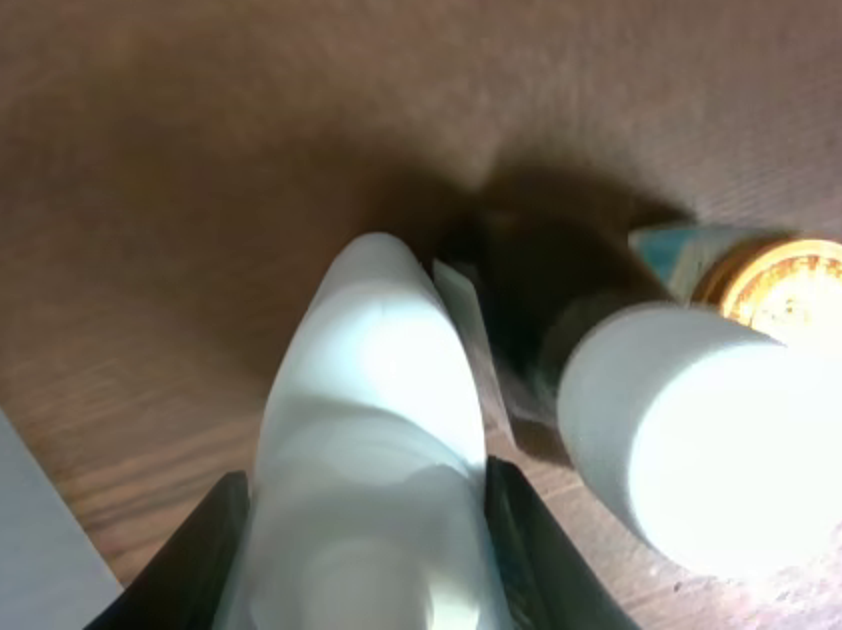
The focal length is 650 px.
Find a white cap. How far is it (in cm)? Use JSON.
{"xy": [711, 423], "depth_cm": 7.2}
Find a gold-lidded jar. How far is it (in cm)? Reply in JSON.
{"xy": [801, 289], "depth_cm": 13.2}
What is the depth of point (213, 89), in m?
0.175
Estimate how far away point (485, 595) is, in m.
0.072
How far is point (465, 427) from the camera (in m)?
0.090
